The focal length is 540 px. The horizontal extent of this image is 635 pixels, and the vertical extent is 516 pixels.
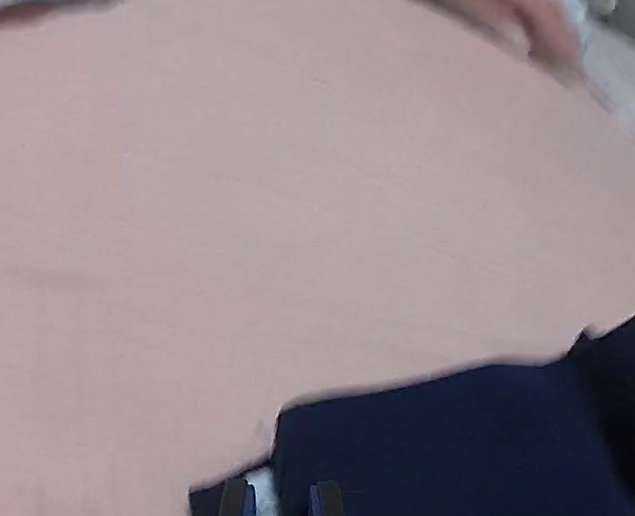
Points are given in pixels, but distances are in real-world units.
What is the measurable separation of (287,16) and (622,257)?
363mm

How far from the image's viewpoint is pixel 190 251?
0.226 meters

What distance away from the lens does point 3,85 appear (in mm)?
253

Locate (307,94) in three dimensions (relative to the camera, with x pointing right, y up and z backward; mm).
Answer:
(-6, 114, -365)

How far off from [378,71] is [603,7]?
0.609 m

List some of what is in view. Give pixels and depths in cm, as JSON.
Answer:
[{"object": "pink bed", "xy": [110, 247], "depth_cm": 21.0}, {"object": "navy blue garment", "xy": [496, 502], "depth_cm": 15.6}]

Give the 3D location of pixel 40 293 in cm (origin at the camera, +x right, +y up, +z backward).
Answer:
(-10.1, -1.0, -18.2)

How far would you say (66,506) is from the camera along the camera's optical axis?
137 mm

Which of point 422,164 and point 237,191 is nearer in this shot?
point 237,191

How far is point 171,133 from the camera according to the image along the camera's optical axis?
27.6cm

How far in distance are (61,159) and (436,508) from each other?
0.214m

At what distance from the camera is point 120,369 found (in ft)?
0.576

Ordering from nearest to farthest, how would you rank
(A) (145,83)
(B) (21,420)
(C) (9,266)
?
(B) (21,420) → (C) (9,266) → (A) (145,83)

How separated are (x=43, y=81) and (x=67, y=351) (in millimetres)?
176

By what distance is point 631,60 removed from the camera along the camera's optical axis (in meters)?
1.086

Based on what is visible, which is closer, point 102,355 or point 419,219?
point 102,355

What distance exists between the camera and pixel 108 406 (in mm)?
165

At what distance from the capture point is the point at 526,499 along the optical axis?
0.161 m
